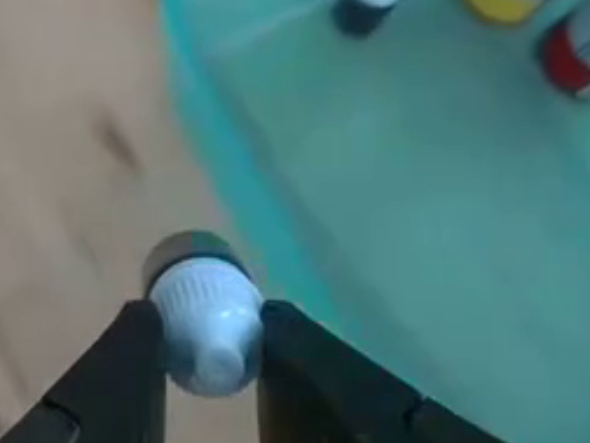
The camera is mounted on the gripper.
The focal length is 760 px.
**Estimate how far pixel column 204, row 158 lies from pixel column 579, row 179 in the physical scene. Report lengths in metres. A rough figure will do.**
Measured point to point, pixel column 579, row 179 and pixel column 204, row 158 are 0.14 metres apart.

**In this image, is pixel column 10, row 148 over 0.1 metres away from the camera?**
Yes

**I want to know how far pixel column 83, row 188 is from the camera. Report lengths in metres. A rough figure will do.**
The camera is separated from pixel column 83, row 188 by 0.26 metres.

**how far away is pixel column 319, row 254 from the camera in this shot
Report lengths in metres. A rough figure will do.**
The distance between the camera and pixel column 319, row 254 comes out to 0.27 metres.

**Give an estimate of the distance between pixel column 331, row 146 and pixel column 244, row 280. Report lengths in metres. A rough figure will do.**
From pixel column 331, row 146 to pixel column 244, row 280 it is 0.18 metres.

